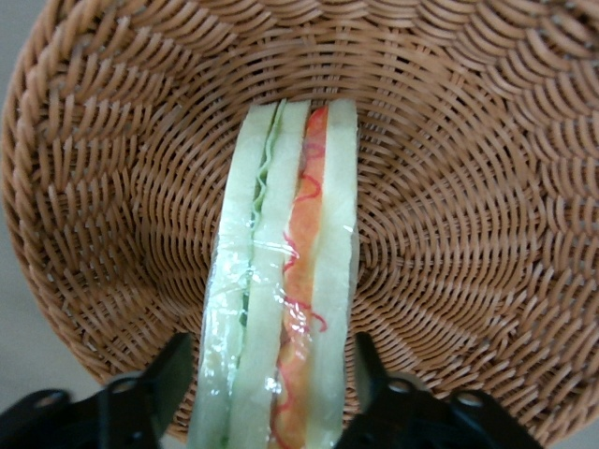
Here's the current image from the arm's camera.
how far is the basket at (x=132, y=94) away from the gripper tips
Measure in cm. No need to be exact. ~13 cm
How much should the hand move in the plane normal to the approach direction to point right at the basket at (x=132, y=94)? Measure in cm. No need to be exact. left: 6 cm, then up: 11 cm
